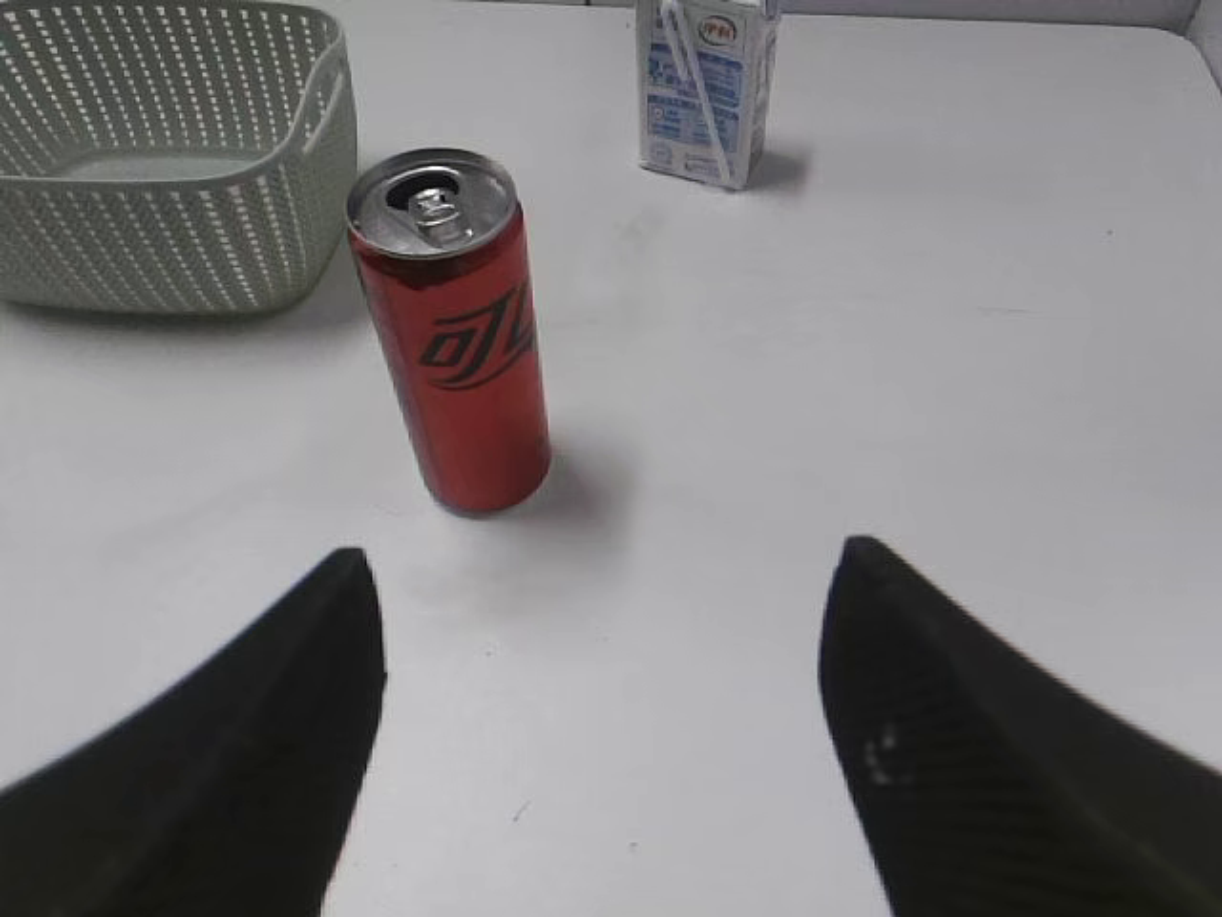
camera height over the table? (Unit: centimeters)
31.8

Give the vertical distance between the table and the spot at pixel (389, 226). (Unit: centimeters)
13.9

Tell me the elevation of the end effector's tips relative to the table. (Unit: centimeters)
20.9

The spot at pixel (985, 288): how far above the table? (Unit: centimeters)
0.0

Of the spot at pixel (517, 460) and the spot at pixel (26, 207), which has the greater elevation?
spot at pixel (26, 207)

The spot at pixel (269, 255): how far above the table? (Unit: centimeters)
4.8

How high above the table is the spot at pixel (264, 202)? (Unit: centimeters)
7.7

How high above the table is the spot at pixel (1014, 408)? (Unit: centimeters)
0.0

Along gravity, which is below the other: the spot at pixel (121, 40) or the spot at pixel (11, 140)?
spot at pixel (11, 140)

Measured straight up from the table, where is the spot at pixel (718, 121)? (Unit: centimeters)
4.1

